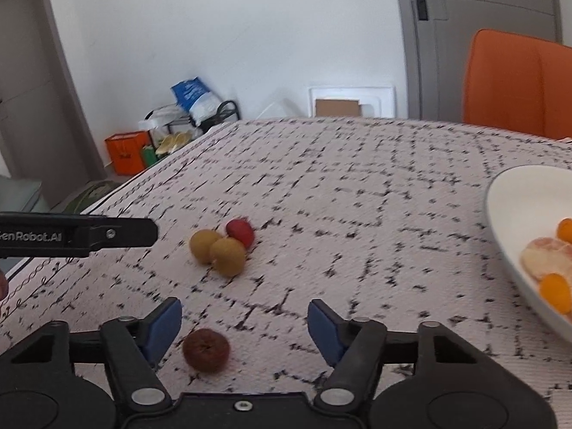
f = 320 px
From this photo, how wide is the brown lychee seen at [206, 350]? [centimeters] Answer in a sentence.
The true width of the brown lychee seen at [206, 350] is 2.7 cm.
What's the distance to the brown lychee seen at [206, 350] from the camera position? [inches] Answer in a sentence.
The brown lychee seen at [206, 350] appears at a camera distance of 6.3 in.
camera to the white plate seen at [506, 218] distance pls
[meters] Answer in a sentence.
From where the picture was taken, the white plate seen at [506, 218] is about 0.173 m away.
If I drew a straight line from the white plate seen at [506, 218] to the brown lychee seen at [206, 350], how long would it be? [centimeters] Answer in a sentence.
Between the white plate seen at [506, 218] and the brown lychee seen at [206, 350], the distance is 21.9 cm.
